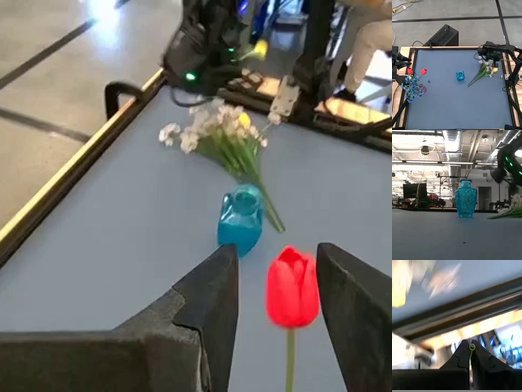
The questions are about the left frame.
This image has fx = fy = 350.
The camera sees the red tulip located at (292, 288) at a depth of 7.9 inches.
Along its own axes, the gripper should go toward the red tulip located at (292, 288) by 0.6 inches to the right and 2.4 inches down.
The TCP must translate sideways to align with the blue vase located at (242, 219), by 0.6 inches to the left.
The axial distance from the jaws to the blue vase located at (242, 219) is 15.5 inches.
